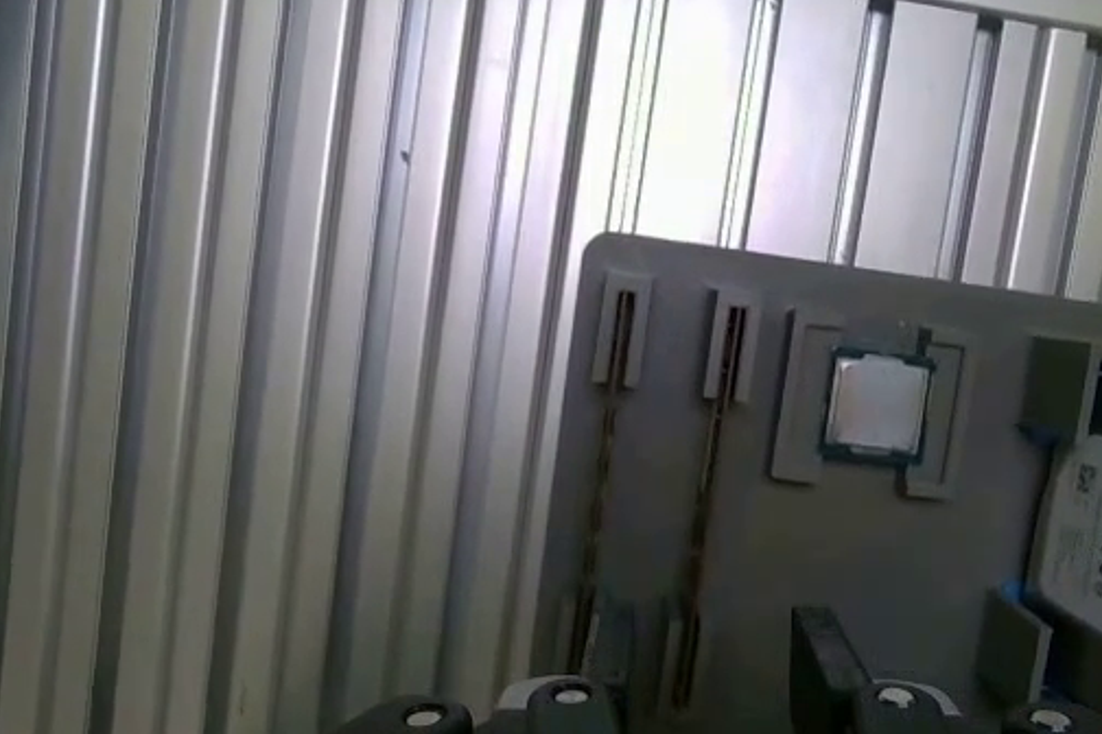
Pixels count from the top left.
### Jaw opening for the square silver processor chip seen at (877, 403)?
3.2 centimetres

